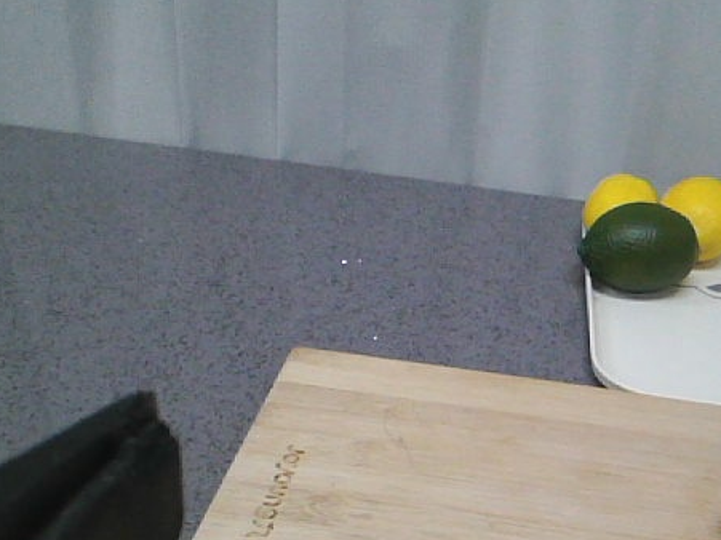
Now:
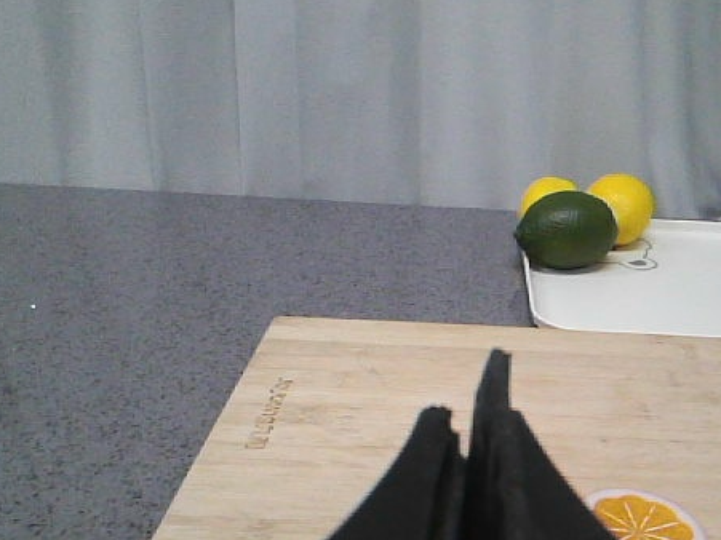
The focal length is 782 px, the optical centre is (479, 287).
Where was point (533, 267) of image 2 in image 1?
[595, 287]
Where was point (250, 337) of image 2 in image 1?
[264, 367]
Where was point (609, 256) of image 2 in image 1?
[686, 278]
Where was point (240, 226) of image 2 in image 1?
[270, 202]
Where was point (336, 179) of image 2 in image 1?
[381, 151]
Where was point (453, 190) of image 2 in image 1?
[510, 173]
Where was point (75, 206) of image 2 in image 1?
[93, 163]
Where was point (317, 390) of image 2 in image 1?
[331, 469]
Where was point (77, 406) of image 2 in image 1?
hidden
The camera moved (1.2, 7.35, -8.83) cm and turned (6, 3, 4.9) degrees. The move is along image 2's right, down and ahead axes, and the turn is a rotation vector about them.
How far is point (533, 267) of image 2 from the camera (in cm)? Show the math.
Match in image 1: (595, 287)
Lens distortion: small
Corrected for the turn = (595, 287) rotated by (-6, -3, -4.9) degrees = (557, 361)
Disparity in y = 361 - 267 = 94 px
Pixels from centre = 361 - 287 = 74 px
Depth = (focal length × move down - pixels from centre × move ahead) / disparity = (782 × 7.35 - 74 × (-8.83)) / 94 = (5747.7 - (-653.42)) / 94 = 6401.12 / 94 = 68.1 cm
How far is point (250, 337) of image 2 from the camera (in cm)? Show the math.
Match in image 1: (264, 367)
Lens distortion: small
Corrected for the turn = (264, 367) rotated by (-6, -3, -4.9) degrees = (227, 473)
Disparity in y = 473 - 337 = 136 px
Pixels from centre = 473 - 287 = 186 px
Depth = (focal length × move down - pixels from centre × move ahead) / disparity = (782 × 7.35 - 186 × (-8.83)) / 136 = (5747.7 - (-1642.38)) / 136 = 7390.08 / 136 = 54.3 cm
